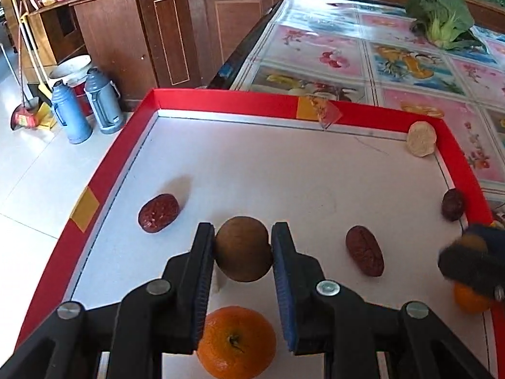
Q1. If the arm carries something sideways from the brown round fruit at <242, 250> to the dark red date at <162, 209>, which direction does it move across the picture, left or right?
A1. Left.

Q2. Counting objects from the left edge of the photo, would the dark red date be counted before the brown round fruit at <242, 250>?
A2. Yes.

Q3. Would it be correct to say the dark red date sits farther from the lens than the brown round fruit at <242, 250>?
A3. Yes.

